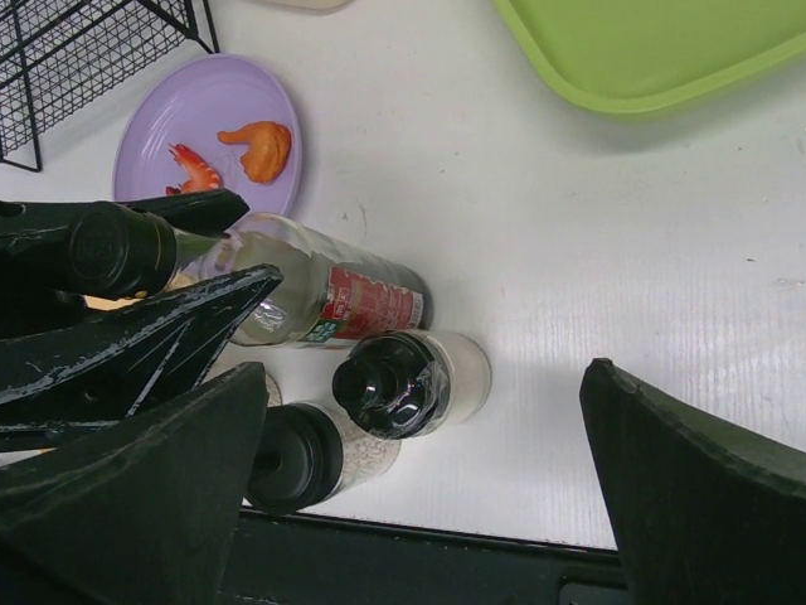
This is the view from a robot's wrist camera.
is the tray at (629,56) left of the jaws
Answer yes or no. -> No
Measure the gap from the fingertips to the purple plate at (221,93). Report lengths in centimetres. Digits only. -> 42.8
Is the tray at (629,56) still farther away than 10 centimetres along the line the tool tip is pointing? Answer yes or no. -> Yes
